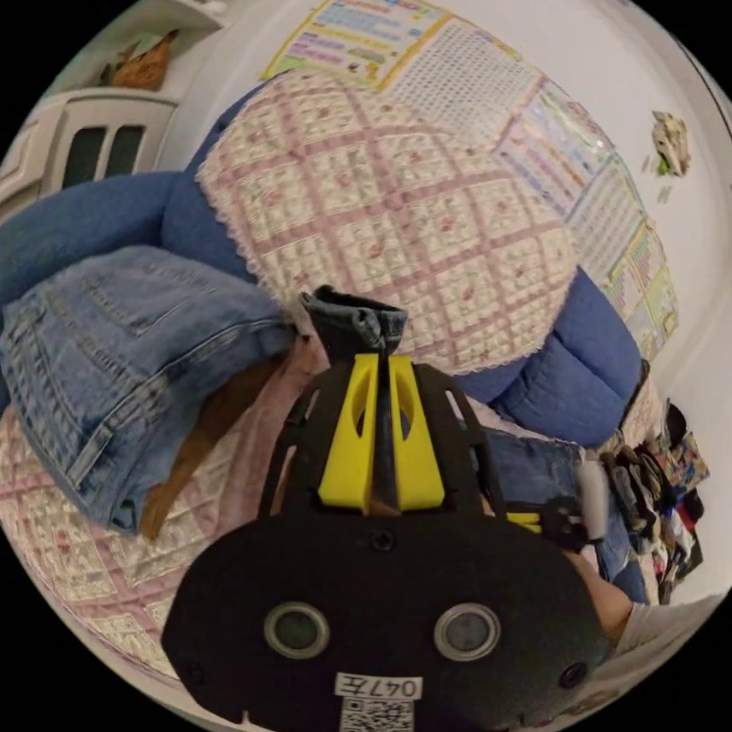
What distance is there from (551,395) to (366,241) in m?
1.160

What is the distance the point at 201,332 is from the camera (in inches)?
14.87

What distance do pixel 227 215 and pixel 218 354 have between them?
45.2 cm

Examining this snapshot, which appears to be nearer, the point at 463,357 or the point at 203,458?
the point at 203,458

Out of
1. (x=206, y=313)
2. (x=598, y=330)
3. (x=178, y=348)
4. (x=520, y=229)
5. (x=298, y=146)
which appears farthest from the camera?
(x=598, y=330)

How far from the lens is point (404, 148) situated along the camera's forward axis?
56.0cm

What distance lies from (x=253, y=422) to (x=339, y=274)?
0.463 m

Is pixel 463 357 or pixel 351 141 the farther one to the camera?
pixel 463 357

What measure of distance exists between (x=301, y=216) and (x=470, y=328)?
2.151 ft

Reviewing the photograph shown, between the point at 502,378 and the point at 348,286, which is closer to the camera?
the point at 348,286

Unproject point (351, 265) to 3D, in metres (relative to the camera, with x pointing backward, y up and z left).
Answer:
(-0.670, 0.294, 0.045)

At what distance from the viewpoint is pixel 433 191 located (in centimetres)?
61.3

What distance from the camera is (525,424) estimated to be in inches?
43.47

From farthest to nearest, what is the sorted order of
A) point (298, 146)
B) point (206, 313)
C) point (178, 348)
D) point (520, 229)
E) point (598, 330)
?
1. point (598, 330)
2. point (520, 229)
3. point (298, 146)
4. point (206, 313)
5. point (178, 348)

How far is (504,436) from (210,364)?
3.763 feet

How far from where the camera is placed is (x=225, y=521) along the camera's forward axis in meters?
0.357

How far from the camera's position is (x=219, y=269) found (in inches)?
24.28

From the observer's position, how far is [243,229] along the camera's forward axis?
58.5 centimetres

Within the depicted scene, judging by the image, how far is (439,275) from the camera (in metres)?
0.699

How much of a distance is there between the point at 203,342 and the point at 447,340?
70.7 centimetres

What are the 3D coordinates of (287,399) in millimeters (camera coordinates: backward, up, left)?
(-602, -86, 202)

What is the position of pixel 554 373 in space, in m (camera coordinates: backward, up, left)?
(-0.985, -0.045, -0.950)

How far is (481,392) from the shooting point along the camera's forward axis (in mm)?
1002
